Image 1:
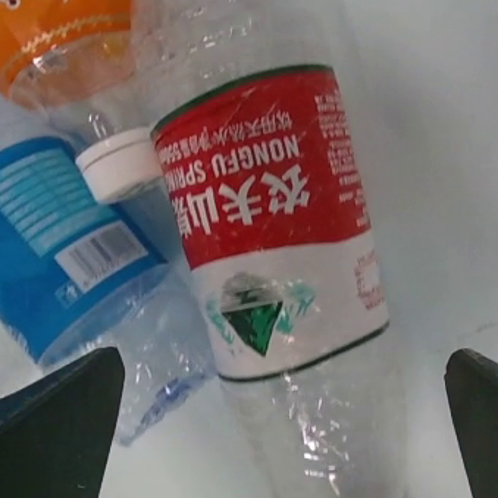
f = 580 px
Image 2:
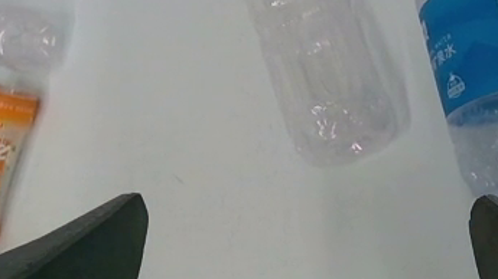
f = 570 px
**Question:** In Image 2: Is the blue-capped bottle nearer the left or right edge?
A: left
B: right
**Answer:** B

